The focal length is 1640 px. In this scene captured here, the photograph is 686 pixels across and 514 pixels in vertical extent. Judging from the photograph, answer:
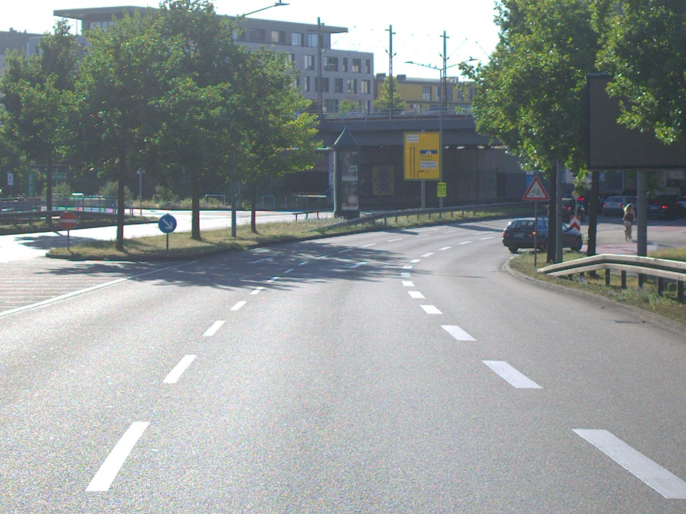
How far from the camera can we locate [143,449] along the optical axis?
10.8m

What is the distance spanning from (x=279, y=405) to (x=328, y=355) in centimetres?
508

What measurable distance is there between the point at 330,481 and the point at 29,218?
65809 millimetres

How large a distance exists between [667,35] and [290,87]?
39.8 m

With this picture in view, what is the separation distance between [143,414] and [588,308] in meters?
18.0

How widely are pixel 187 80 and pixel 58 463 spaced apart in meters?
44.2

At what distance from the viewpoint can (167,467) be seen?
10.1m

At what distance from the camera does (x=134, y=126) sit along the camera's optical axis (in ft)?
167

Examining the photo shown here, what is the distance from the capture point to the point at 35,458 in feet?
34.2

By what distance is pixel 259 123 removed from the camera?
64.0 metres

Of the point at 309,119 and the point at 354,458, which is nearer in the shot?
the point at 354,458

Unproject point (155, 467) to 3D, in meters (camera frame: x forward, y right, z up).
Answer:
(10.09, -1.15, -1.29)

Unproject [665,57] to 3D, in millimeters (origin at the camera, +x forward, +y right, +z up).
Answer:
(27937, 5464, 3367)

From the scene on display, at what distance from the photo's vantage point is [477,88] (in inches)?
2081

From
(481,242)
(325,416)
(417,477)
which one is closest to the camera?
(417,477)

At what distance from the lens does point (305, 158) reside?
74.6 meters

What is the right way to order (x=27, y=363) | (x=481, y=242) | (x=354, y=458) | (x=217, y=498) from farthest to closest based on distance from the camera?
(x=481, y=242), (x=27, y=363), (x=354, y=458), (x=217, y=498)

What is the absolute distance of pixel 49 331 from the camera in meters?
21.1

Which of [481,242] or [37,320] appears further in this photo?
[481,242]

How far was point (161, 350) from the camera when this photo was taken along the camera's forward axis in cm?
1857

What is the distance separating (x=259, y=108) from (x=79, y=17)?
58.0 feet

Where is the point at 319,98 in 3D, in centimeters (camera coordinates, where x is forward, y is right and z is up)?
(7590, -106, 726)
